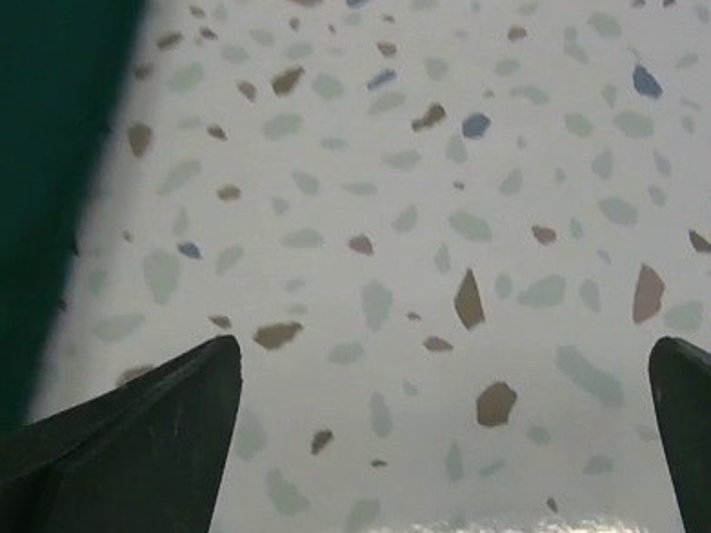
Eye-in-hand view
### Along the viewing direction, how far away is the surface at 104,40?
35.3 cm

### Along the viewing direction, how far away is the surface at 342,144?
33.4 cm

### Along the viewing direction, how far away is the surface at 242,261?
31.0 cm

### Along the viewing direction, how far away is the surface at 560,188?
31.2 cm

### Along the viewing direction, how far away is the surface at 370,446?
26.7 cm

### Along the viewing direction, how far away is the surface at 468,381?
27.4 cm

